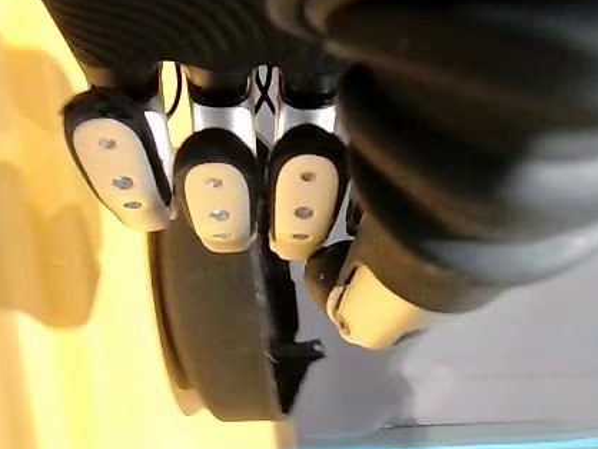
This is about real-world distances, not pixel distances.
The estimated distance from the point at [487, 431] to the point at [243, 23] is 91.3 cm.
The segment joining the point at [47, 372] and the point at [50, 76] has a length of 6.9 cm.
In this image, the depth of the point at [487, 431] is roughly 80.3 cm.
